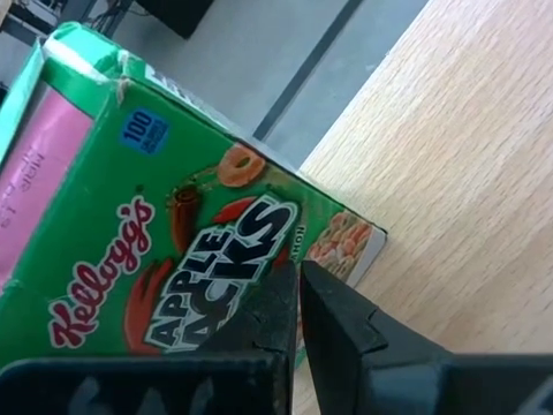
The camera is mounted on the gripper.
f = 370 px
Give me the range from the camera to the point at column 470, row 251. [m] 0.132
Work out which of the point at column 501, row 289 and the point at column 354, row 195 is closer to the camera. point at column 501, row 289
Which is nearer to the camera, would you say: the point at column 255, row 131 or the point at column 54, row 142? point at column 54, row 142
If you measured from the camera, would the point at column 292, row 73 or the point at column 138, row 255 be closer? point at column 138, row 255
